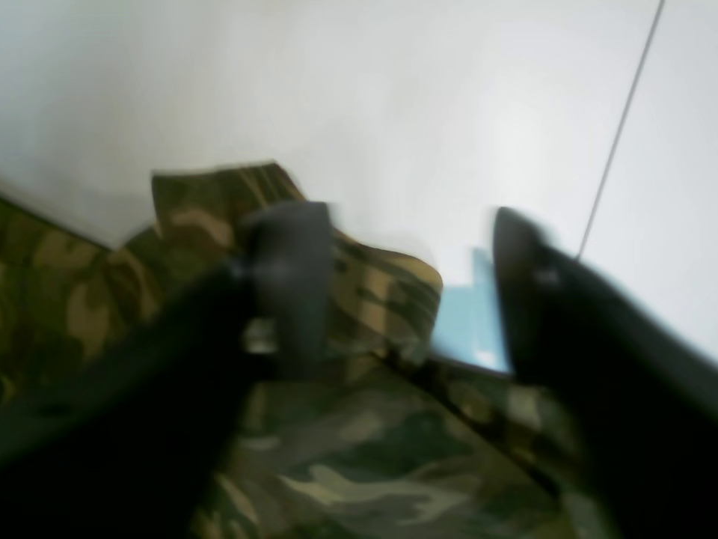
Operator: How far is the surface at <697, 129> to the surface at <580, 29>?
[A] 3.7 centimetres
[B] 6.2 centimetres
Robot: B
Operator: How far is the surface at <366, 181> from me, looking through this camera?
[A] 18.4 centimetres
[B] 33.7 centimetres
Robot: A
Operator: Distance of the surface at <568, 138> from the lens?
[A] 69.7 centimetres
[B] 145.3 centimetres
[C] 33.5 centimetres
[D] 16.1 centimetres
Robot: D
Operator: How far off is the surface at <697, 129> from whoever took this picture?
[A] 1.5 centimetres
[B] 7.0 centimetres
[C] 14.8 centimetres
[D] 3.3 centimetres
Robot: C
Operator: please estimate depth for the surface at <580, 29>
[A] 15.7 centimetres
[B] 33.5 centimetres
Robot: A
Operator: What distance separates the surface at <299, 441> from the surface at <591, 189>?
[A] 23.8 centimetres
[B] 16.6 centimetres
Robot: B
